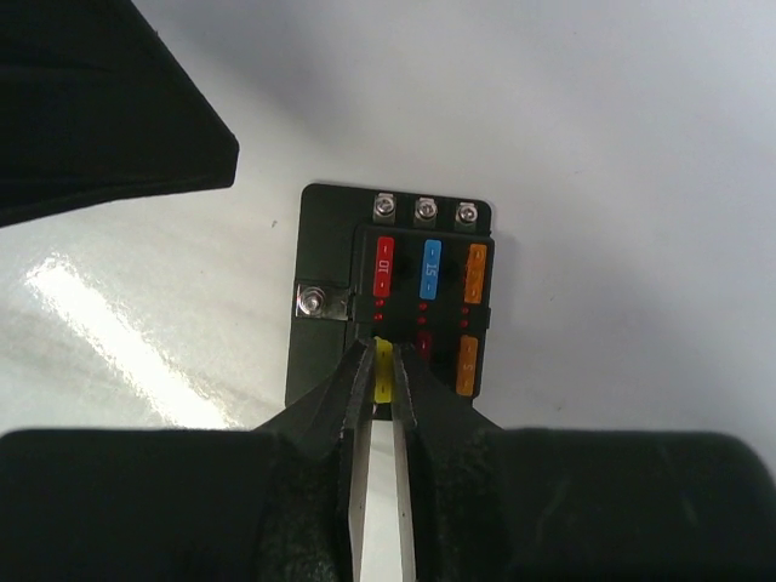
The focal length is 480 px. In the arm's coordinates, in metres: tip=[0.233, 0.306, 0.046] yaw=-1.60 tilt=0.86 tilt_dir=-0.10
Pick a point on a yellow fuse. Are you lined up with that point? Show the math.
Yellow fuse: pixel (383, 366)
Going straight down, the gripper lands at: (373, 351)
Offset right in the picture ≈ 0.003 m
Offset up in the picture ≈ -0.004 m
Picture right, in the arm's axes = (cos(yaw), sin(yaw)) = (cos(-1.60), sin(-1.60)) = (-0.029, -1.000)
Picture up, in the arm's axes = (-sin(yaw), cos(yaw)) = (1.000, -0.029)
Move = offset right × picture right + offset up × picture up = 0.003 × (-0.029, -1.000) + (-0.004) × (1.000, -0.029) = (-0.004, -0.003) m
New position = tip + move = (0.233, 0.306) + (-0.004, -0.003) = (0.229, 0.303) m
Length of the move = √((-0.004)² + (-0.003)²) = 0.005 m
Lined up (within 0.02 m)? 0.005 < 0.02, so yes
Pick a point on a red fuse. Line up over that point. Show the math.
Red fuse: pixel (383, 263)
Going straight down, the gripper lands at: (373, 351)
Offset right in the picture ≈ 0.004 m
Offset up in the picture ≈ 0.027 m
Picture right, in the arm's axes = (cos(yaw), sin(yaw)) = (cos(-1.60), sin(-1.60)) = (-0.029, -1.000)
Picture up, in the arm's axes = (-sin(yaw), cos(yaw)) = (1.000, -0.029)
Move = offset right × picture right + offset up × picture up = 0.004 × (-0.029, -1.000) + 0.027 × (1.000, -0.029) = (0.027, -0.005) m
New position = tip + move = (0.233, 0.306) + (0.027, -0.005) = (0.260, 0.301) m
Length of the move = √(0.027² + (-0.005)²) = 0.027 m
Lined up before the move (within 0.02 m)? 0.027 ≥ 0.02, so no
